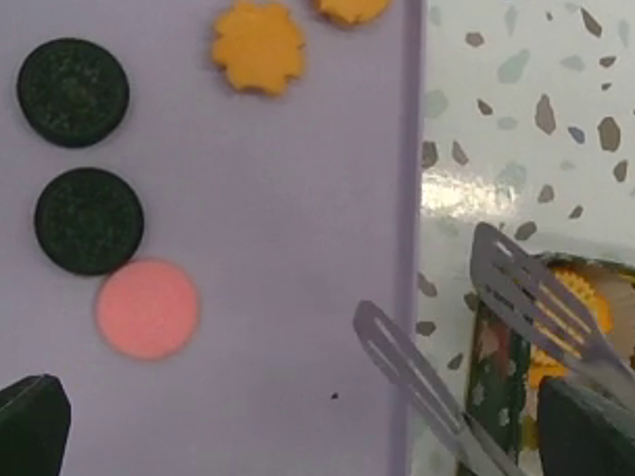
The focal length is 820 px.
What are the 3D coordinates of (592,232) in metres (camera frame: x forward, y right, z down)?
(0.434, 0.148, -0.003)

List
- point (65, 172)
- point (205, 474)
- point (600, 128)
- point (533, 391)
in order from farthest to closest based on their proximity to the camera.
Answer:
point (600, 128)
point (533, 391)
point (205, 474)
point (65, 172)

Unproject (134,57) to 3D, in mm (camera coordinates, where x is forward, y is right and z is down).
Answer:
(368, -81, -80)

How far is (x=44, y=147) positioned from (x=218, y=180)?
0.076 meters

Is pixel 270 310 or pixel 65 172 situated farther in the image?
pixel 270 310

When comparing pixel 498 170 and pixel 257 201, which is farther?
pixel 498 170

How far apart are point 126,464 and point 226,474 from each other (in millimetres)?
46

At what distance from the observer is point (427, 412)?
39.7cm

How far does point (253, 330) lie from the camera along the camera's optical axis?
1.244 ft

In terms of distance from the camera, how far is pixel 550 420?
5.40 inches

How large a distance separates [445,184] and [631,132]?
0.381 ft

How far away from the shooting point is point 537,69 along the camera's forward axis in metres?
0.427

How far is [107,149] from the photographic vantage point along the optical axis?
36.3cm

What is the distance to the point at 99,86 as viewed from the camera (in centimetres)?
35.1

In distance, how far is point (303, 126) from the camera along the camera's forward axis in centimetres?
38.8

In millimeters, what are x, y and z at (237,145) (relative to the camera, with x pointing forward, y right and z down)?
(379, -37, -43)

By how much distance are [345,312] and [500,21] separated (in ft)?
0.562

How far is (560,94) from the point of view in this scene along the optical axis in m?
0.431

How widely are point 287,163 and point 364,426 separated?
0.132 metres

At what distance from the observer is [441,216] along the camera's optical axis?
410 mm

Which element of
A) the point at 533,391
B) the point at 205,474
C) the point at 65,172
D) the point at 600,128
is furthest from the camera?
the point at 600,128
